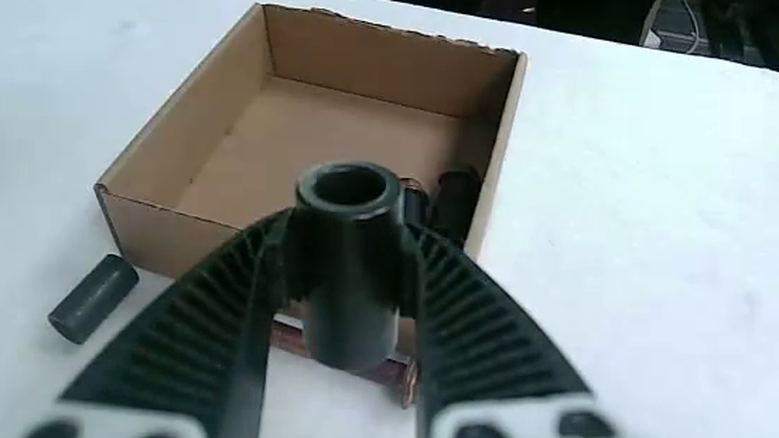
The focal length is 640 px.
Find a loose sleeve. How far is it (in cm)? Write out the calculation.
Pixel: (92, 297)
Opposite edges: (79, 284), (110, 313)
Apparent span = √((110 - 79)² + (313 - 284)²) = 42 px
Real span ≈ 1.8 cm
Distance from the camera = focal length × real span / apparent span = 640 × 1.8 / 42 = 27.4 cm
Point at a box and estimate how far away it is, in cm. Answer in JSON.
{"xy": [180, 225], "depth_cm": 25.8}
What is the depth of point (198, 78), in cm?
31.5
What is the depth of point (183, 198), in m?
0.32
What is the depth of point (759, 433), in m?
0.24
